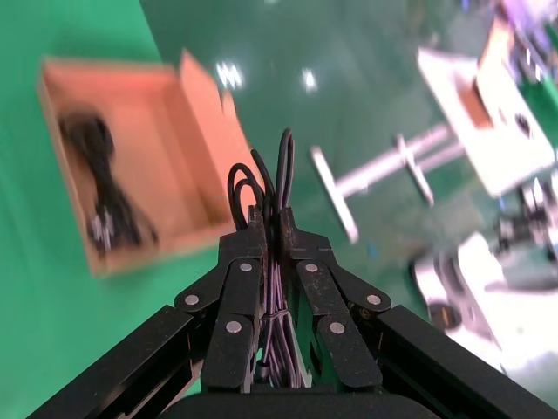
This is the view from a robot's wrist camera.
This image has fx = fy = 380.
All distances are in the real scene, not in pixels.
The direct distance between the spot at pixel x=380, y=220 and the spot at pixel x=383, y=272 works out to 1.0 ft.
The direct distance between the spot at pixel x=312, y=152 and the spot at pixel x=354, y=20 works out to 4.9 ft.
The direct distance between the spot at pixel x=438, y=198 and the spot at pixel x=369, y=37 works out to 4.3 ft.
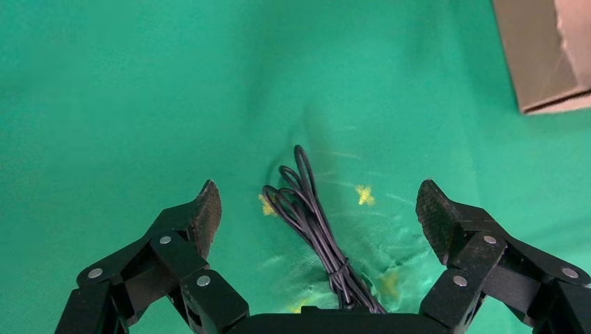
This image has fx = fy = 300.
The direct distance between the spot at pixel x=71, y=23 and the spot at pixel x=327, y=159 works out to 0.6 ft.
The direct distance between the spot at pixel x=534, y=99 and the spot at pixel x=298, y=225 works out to 0.7 ft.
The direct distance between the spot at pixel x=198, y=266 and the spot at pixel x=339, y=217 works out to 0.4 ft.
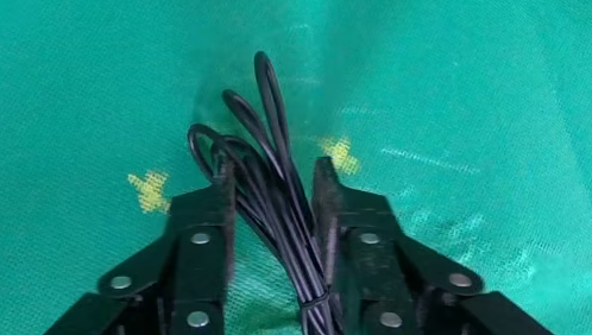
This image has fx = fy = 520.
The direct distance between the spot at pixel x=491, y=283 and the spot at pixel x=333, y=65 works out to 0.3 ft.
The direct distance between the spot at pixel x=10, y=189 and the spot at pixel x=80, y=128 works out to 0.1 ft.
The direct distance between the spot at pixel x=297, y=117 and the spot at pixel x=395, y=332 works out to 0.3 ft.
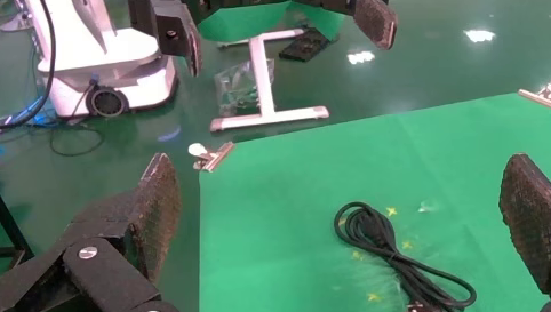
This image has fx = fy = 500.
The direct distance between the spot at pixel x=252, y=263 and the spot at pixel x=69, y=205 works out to 4.2 ft.
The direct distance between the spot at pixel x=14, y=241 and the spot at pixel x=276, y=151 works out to 3.0 ft.
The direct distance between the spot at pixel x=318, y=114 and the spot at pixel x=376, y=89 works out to 0.9 ft.
